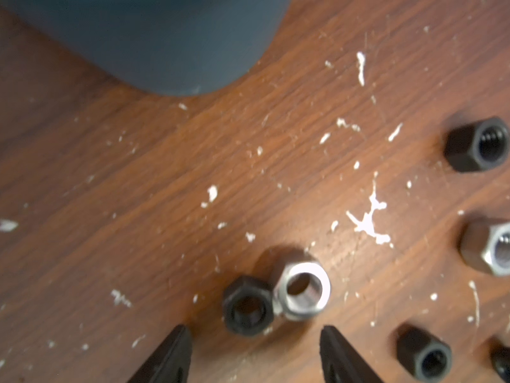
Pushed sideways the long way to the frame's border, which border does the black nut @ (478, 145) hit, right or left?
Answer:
left
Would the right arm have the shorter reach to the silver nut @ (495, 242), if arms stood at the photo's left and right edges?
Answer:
yes
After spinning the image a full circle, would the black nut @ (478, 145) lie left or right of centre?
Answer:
right
